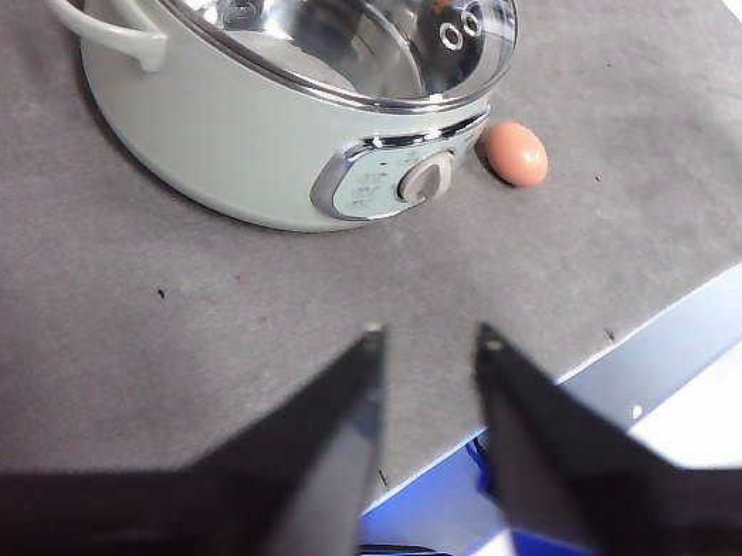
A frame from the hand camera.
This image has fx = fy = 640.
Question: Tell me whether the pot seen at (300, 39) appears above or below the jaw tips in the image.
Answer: Above

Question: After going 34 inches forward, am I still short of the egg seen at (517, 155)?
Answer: No

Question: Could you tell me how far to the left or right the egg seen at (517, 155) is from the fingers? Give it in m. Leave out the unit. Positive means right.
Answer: 0.07

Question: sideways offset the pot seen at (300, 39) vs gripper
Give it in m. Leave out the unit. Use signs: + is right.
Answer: -0.10

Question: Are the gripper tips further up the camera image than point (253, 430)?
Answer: Yes

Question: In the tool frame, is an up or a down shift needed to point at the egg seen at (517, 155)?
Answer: down

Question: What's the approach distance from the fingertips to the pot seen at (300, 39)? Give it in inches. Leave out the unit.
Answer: 15

